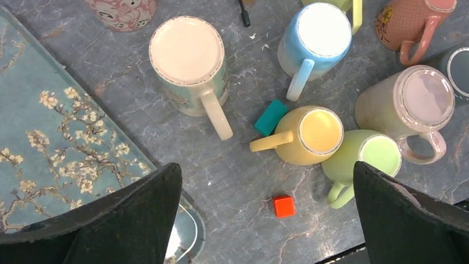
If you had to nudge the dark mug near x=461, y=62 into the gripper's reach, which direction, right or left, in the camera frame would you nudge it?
left
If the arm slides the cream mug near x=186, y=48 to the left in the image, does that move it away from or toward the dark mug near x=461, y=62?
away from
